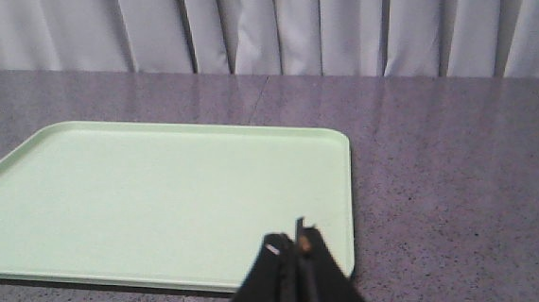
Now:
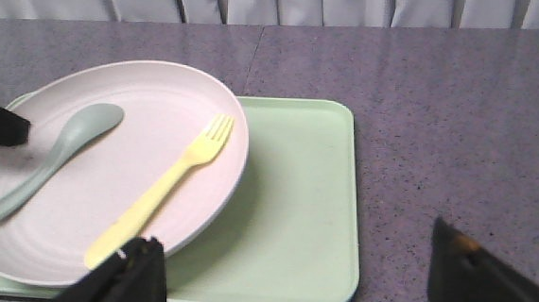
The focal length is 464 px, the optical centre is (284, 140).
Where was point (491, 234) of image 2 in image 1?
[476, 234]
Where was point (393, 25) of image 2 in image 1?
[386, 75]
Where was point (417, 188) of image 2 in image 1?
[408, 198]
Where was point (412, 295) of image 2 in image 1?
[404, 282]
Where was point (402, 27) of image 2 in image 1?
[394, 76]
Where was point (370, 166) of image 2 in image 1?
[365, 182]
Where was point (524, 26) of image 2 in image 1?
[505, 75]
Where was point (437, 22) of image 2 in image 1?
[426, 72]
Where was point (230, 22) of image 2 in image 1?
[237, 72]
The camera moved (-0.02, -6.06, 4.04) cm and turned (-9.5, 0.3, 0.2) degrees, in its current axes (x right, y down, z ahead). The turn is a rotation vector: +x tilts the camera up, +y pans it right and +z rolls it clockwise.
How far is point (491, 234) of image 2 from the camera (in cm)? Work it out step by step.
Match in image 1: (476, 234)
Lens distortion: small
With the camera's turn undone = (476, 234) rotated by (9.5, -0.3, -0.2) degrees = (470, 155)
Disparity in y = 155 - 234 = -79 px
Pixels from centre = 155 - 140 = 15 px
Depth = (focal length · move down - pixels from centre · move ahead) / disparity = (464 · (-6.06) - 15 · 4.04) / (-79) = (-2811.84 - 60.6) / (-79) = -2872.44 / (-79) = 36.4 cm
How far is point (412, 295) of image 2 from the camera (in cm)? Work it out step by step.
Match in image 1: (404, 282)
Lens distortion: small
With the camera's turn undone = (404, 282) rotated by (9.5, -0.3, -0.2) degrees = (398, 201)
Disparity in y = 201 - 295 = -94 px
Pixels from centre = 201 - 140 = 61 px
Depth = (focal length · move down - pixels from centre · move ahead) / disparity = (464 · (-6.06) - 61 · 4.04) / (-94) = (-2811.84 - 246.44) / (-94) = -3058.28 / (-94) = 32.5 cm
